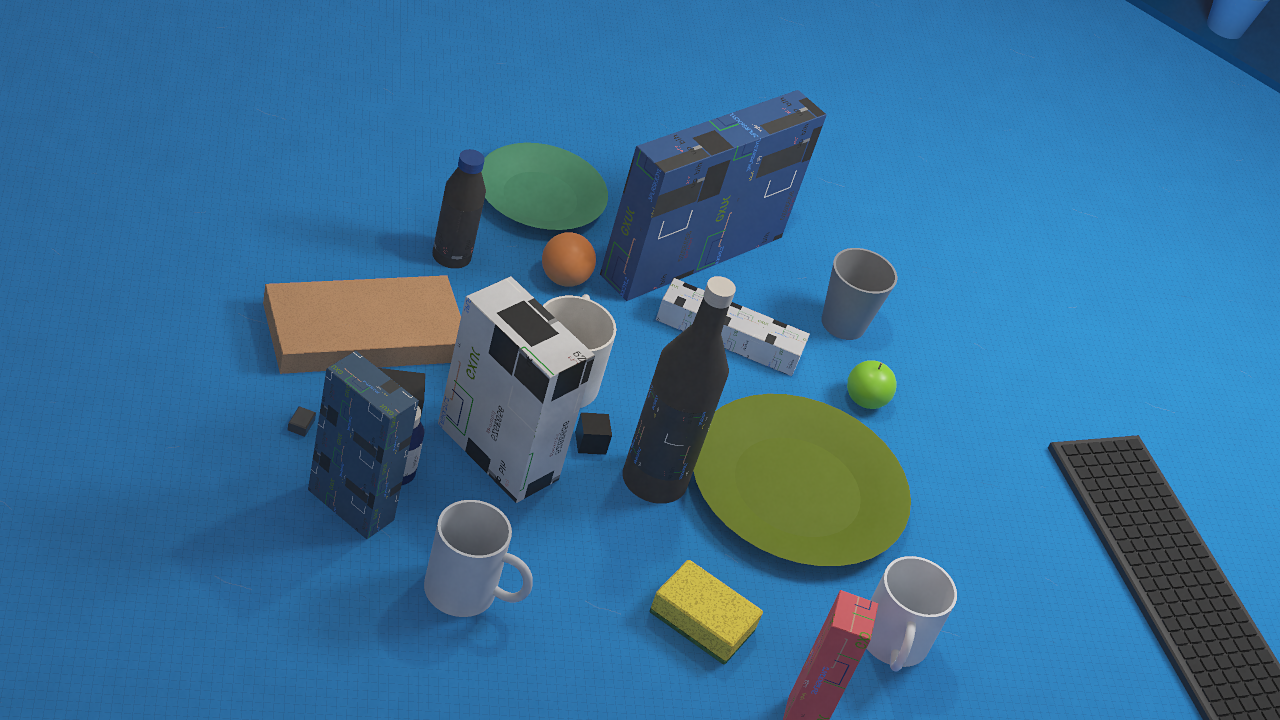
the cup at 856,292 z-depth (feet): 7
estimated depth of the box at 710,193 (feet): 7
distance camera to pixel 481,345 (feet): 6
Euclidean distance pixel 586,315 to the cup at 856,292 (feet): 1
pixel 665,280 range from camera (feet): 8
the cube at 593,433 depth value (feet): 7
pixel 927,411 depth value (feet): 8
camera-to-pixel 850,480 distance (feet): 7
